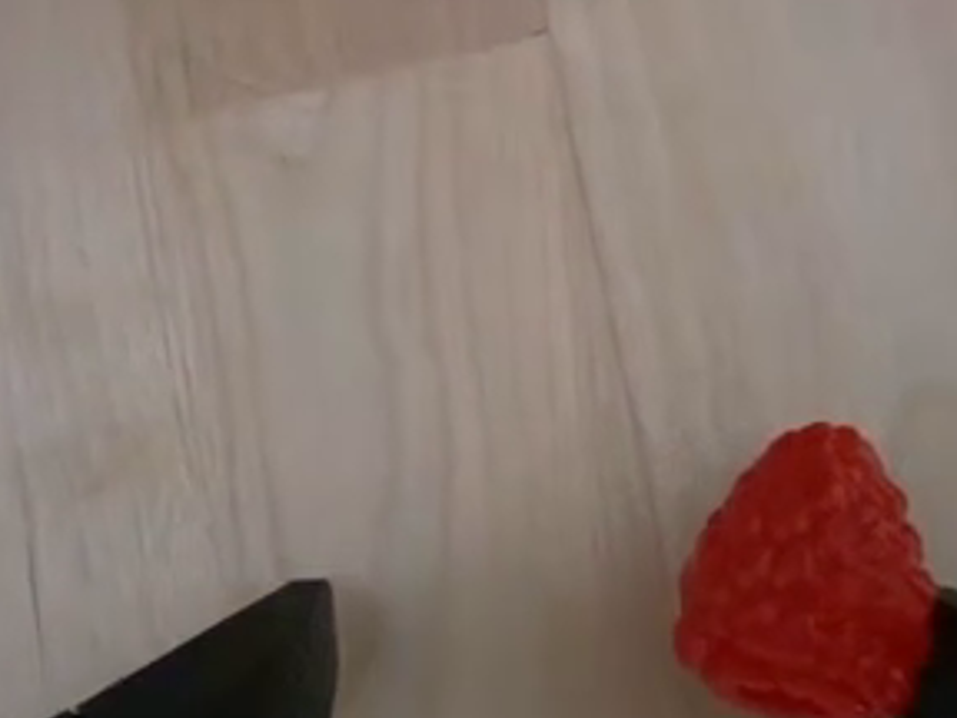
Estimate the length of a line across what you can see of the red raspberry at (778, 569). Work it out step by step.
Real span ≈ 2.1 cm
Endpoints: (688, 560), (936, 585)
Span in pixels = √((936 − 688)² + (585 − 560)²) = 249 px
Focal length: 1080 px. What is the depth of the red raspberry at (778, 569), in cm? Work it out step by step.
Depth = focal length × real span / span in pixels = 1080 × 2.1 / 249 = 9.1 cm
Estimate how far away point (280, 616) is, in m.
0.094
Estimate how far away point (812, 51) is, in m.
0.109
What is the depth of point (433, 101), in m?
0.111
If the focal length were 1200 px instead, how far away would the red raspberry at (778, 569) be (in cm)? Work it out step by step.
Depth = focal length × real span / span in pixels = 1200 × 2.1 / 249 = 10.1 cm
